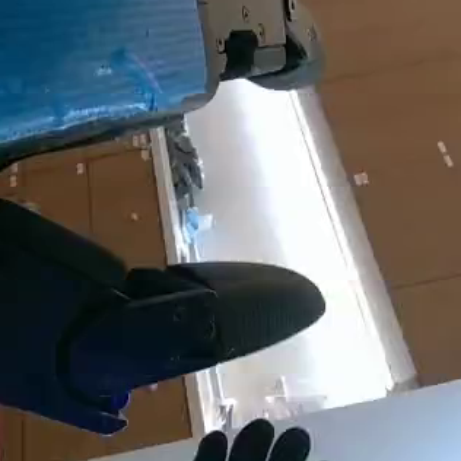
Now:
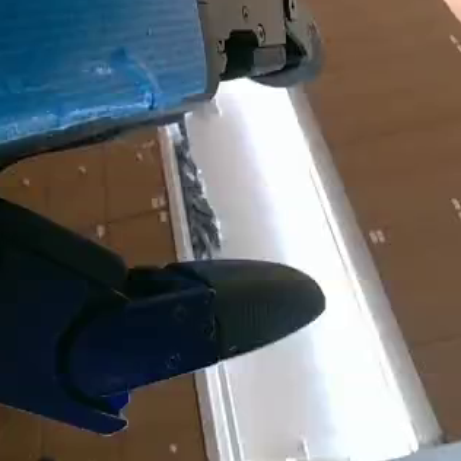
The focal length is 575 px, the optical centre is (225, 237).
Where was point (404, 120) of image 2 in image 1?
[394, 59]
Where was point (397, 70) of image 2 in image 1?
[388, 6]
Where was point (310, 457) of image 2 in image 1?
[288, 395]
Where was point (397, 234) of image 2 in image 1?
[381, 176]
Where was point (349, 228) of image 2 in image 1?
[334, 171]
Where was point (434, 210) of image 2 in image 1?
[419, 154]
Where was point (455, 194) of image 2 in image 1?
[443, 136]
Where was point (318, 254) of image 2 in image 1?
[302, 196]
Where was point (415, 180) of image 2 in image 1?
[402, 122]
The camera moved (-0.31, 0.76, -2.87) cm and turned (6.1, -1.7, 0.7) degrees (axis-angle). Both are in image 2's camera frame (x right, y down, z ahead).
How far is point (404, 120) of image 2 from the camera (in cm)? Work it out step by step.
Same point in image 1: (394, 59)
Lens distortion: small
With the camera's turn undone = (394, 59) rotated by (-6.1, 1.7, -0.7) degrees = (406, 121)
Parallax in x = 406 - 404 = 2 px, too small to triangulate
Depth by eye: about 237.8 cm
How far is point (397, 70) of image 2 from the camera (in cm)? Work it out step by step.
Same point in image 1: (388, 6)
Lens distortion: small
With the camera's turn undone = (388, 6) rotated by (-6.1, 1.7, -0.7) degrees = (398, 71)
Parallax in x = 398 - 397 = 1 px, too small to triangulate
Depth by eye: about 256.3 cm
